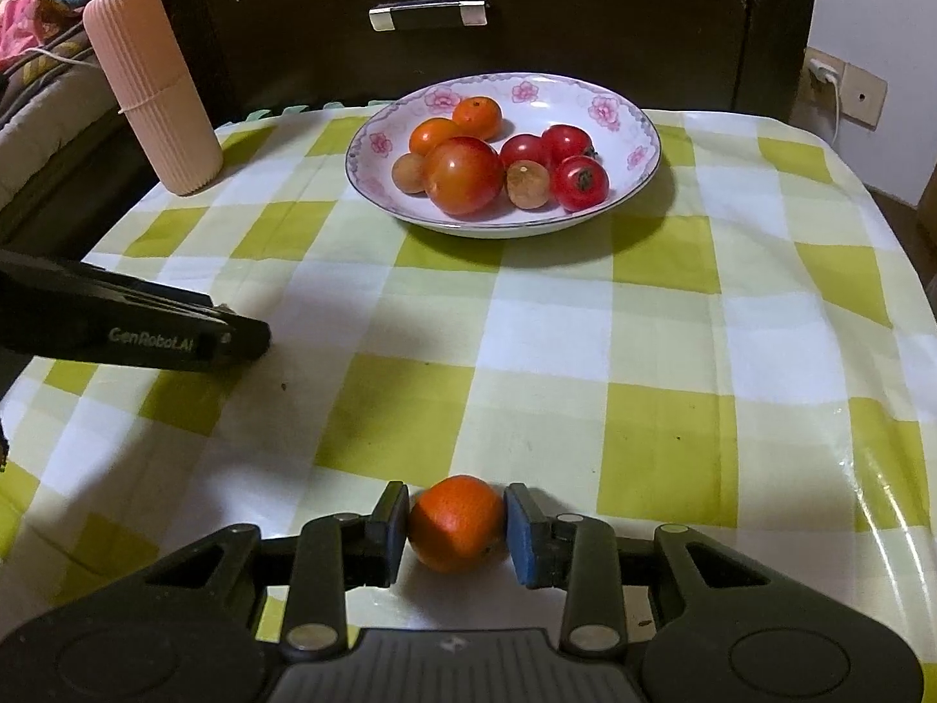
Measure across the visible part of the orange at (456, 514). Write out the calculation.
Real size ≈ 2.8 cm
Endpoints: (456, 475), (456, 572)
Size in the image = 572 - 475 = 97 px
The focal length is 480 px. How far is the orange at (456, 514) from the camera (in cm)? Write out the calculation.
Distance from the camera = focal length · real size / size in the image = 480 · 2.8 / 97 = 13.9 cm
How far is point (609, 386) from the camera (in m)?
0.195
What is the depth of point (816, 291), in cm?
19.2
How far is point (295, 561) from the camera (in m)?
0.078
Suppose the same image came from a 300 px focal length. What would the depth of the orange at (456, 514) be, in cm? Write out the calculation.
Distance from the camera = focal length · real size / size in the image = 300 · 2.8 / 97 = 8.7 cm
